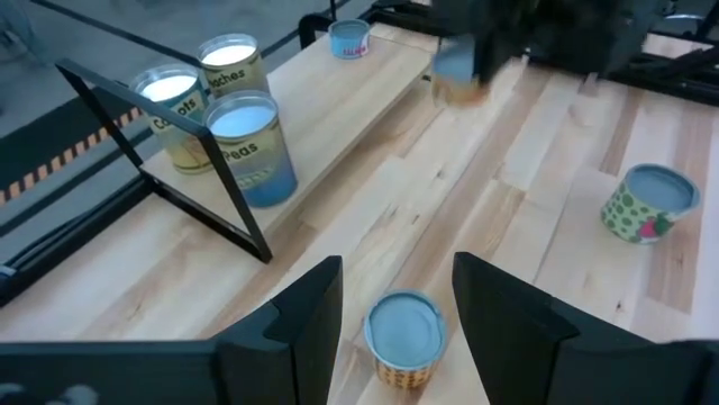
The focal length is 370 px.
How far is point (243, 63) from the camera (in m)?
0.395
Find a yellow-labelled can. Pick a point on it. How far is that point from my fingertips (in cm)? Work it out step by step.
Where the fingertips would meet: at (397, 270), depth: about 11.0 cm
Yellow-labelled can: at (406, 336), depth: about 28.9 cm
Ahead = object depth - fingertip depth = 28.9 - 11.0 = 17.9 cm
Right of the fingertips: about 2.4 cm
Down from the fingertips: about 8.4 cm
Total distance = sqrt(ahead^2 + right^2 + down^2) = sqrt(17.9^2 + 2.4^2 + 8.4^2) = 19.9 cm
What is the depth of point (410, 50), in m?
0.580
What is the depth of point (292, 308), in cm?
7.0
